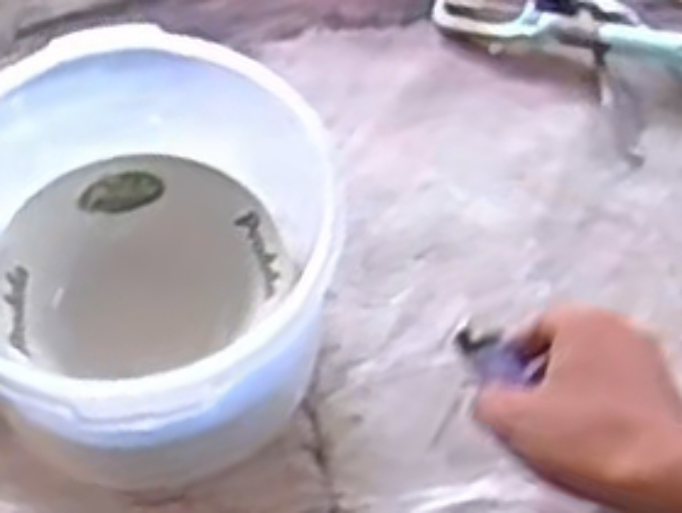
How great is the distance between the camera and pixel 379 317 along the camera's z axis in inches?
35.84

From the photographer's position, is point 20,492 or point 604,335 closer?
point 604,335

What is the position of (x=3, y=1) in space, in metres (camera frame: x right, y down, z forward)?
(-0.215, -0.163, 1.028)

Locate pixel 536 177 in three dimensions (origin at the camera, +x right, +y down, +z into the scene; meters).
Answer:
(0.114, -0.046, 0.968)

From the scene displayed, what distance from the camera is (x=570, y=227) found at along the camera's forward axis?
95.2cm

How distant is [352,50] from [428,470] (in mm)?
280

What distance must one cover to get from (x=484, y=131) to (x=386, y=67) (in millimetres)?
74

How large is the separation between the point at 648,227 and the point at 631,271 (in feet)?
0.11

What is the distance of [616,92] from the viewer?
3.261ft

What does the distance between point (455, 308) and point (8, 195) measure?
267mm

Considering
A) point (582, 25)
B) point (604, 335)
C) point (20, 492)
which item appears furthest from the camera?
point (582, 25)

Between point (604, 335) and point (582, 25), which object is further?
point (582, 25)

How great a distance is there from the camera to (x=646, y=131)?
980mm

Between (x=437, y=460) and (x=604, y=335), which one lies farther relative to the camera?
(x=437, y=460)

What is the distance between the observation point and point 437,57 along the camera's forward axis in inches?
39.74

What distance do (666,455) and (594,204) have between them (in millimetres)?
295

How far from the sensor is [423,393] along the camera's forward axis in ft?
2.92

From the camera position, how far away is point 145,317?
876mm

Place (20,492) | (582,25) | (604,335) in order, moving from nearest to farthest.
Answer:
(604,335) < (20,492) < (582,25)

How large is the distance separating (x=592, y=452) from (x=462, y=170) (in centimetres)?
29.1

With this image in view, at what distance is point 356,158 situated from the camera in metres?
0.96

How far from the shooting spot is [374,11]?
103.1 cm

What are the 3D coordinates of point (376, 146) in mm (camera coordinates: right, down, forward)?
(21, -65, 967)
